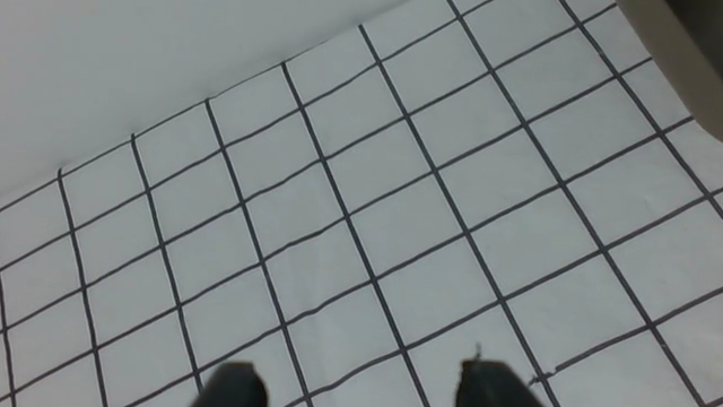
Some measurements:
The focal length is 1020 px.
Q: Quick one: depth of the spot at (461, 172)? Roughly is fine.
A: Maybe 0.48 m.
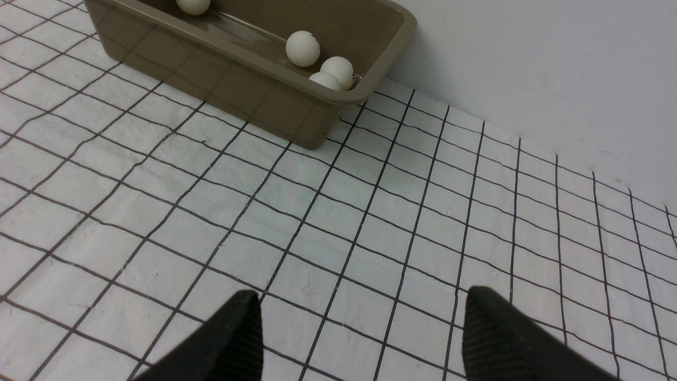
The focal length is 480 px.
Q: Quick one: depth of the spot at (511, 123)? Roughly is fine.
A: Maybe 0.60 m.
